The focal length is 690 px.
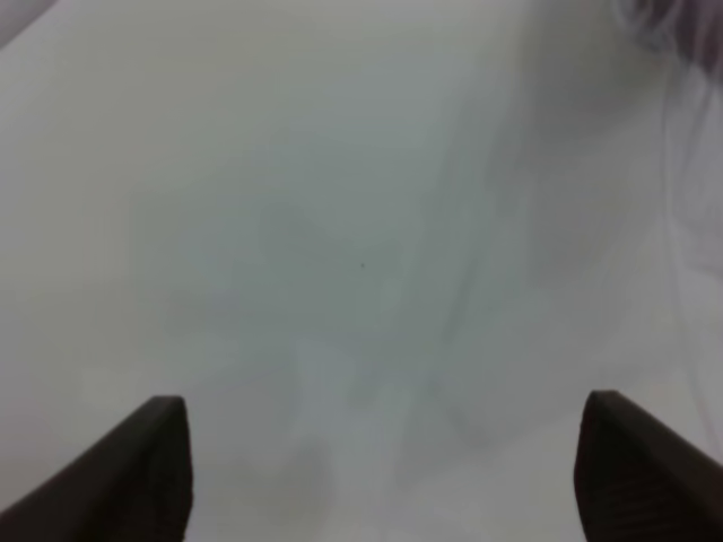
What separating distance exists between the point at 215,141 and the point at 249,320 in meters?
0.072

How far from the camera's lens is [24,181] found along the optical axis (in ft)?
0.972

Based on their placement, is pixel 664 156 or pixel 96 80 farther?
pixel 96 80

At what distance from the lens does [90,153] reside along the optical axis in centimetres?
28.6

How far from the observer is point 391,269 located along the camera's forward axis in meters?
0.232

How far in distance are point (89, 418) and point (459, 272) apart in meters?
0.150

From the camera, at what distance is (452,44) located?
0.800 ft

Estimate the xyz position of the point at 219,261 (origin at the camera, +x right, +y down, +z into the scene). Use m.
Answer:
(-0.053, -0.002, 0.257)

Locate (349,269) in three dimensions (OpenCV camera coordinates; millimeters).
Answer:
(-4, 1, 237)

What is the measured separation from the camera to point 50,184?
0.290 meters

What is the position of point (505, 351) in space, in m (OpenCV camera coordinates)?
(0.045, 0.027, 0.215)

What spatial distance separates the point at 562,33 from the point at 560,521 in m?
0.155

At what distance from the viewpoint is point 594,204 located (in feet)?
0.715

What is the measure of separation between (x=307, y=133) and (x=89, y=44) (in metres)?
0.118

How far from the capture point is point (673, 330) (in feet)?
0.669

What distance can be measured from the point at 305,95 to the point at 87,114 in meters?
0.100

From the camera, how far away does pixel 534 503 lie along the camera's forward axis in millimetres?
202

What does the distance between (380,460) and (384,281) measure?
58 millimetres

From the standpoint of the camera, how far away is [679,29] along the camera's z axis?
21.6 centimetres
